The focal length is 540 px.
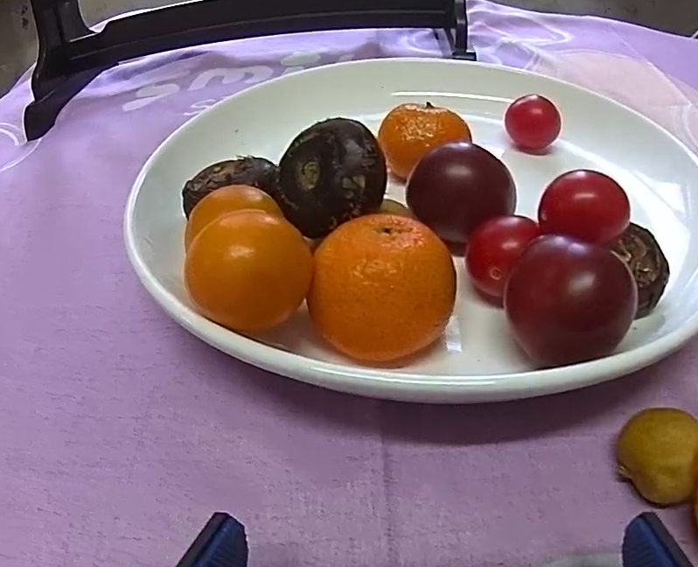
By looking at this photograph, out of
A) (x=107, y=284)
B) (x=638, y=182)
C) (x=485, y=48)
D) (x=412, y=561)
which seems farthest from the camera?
(x=485, y=48)

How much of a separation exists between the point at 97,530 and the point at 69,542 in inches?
0.42

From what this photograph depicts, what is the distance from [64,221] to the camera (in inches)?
10.13

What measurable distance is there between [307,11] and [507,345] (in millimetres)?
344

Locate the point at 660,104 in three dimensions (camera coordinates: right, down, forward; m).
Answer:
(0.215, -0.139, 0.327)

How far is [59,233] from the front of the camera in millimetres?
249

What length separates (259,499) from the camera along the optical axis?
142 mm

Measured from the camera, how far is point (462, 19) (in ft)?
1.157

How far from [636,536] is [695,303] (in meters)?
0.093

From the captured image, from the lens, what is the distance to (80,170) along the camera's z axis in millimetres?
295

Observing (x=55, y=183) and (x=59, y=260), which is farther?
(x=55, y=183)

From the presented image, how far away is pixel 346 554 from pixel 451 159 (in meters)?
0.137

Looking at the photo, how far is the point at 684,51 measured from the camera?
422mm

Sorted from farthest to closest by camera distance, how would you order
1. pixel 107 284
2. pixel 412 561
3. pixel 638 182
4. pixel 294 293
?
pixel 638 182
pixel 107 284
pixel 294 293
pixel 412 561

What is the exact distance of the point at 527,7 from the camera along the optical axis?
0.930 metres

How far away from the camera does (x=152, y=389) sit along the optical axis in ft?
0.569

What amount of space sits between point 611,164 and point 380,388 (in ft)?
0.661

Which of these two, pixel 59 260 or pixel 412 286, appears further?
pixel 59 260

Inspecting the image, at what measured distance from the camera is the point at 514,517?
5.15 inches

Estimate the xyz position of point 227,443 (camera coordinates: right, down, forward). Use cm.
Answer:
(-3.8, 4.7, 15.6)

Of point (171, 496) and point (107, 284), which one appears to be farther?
point (107, 284)

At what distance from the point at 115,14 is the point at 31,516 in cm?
111.1

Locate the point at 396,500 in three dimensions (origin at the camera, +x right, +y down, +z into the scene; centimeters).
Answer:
(1.2, 5.9, 13.8)
